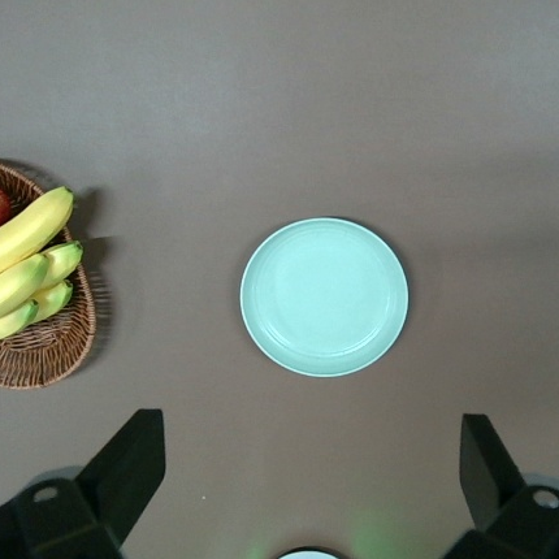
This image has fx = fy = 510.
The plate measures 20 cm across.
In this image, the depth of the plate is roughly 62 cm.
